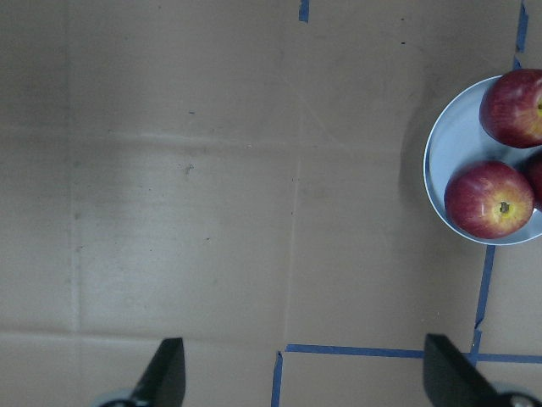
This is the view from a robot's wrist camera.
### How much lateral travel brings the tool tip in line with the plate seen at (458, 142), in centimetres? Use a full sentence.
Taken left-right from the claw, the plate is located 18.9 cm right.

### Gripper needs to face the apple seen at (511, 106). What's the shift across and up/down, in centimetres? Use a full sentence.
In its own frame, the gripper should go toward the apple seen at (511, 106) by 20.9 cm right and 12.7 cm up.

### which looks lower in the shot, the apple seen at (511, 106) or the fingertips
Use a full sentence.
In the shot, the fingertips appear lower than the apple seen at (511, 106).

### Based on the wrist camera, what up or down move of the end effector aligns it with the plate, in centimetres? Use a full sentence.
The up/down move of the end effector in its own frame that lines it up with the plate is 9.8 cm up.

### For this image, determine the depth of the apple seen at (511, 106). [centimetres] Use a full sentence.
The distance between the lens and the apple seen at (511, 106) is 36.6 cm.

